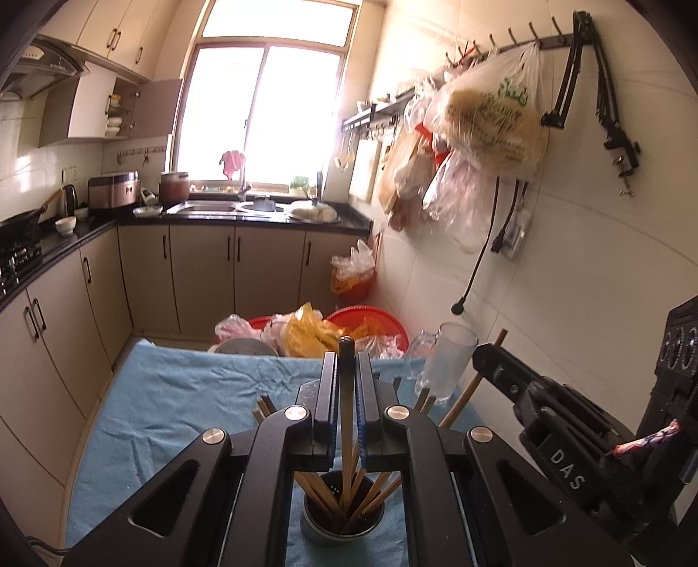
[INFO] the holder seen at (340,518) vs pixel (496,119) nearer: the holder seen at (340,518)
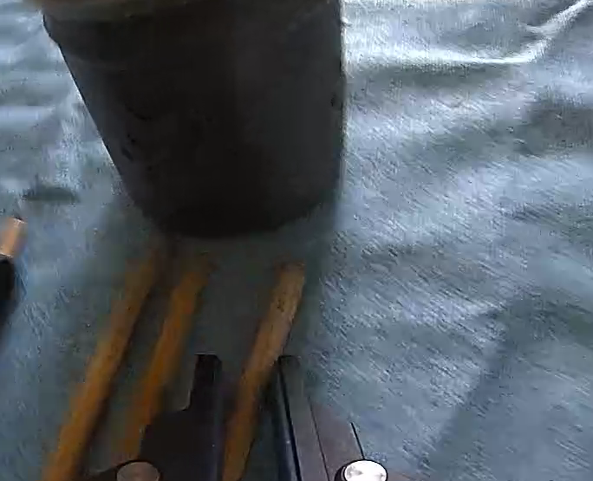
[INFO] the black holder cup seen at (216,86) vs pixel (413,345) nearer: the black holder cup seen at (216,86)
